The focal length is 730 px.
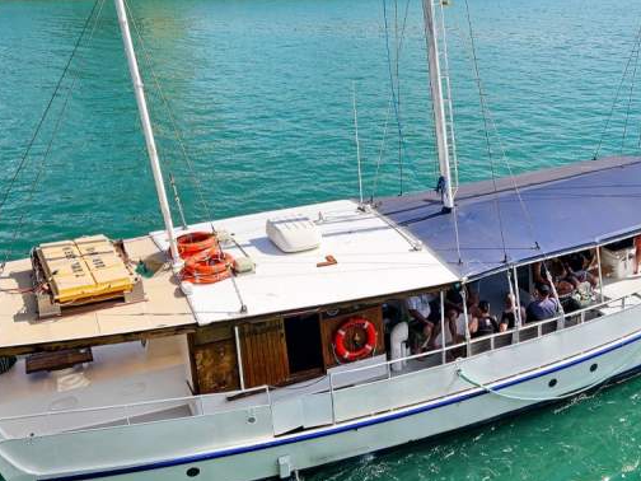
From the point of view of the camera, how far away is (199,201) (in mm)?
26762

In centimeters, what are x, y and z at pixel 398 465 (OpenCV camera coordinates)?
(149, 421, 1398)

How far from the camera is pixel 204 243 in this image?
13.9m

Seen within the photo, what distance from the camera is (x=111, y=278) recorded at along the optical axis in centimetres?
1245

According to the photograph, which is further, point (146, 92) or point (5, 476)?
point (146, 92)

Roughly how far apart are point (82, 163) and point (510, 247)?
2177 cm

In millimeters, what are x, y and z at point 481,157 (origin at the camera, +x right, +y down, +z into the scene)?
(6893, -3566, 30784)

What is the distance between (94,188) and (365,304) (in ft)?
59.6

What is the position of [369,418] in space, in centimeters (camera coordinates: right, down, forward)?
(89, 318, 1335)

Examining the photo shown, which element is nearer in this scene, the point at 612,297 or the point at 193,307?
the point at 193,307

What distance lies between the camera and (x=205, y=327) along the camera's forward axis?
39.8 feet

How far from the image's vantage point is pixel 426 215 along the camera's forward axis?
15.5 m

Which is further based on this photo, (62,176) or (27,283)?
(62,176)

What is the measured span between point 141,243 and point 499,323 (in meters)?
7.33

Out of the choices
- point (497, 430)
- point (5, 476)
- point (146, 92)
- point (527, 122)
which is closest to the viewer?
point (5, 476)

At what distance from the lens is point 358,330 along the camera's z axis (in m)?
13.2

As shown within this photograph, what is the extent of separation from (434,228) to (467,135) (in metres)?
19.9

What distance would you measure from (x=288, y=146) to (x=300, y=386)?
67.0 ft

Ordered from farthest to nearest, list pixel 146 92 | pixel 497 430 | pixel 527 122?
pixel 146 92 → pixel 527 122 → pixel 497 430

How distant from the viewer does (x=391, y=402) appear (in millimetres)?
13457

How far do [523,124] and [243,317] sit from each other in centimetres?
2634

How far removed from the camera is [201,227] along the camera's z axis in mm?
15796

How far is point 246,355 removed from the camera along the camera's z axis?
12.7m
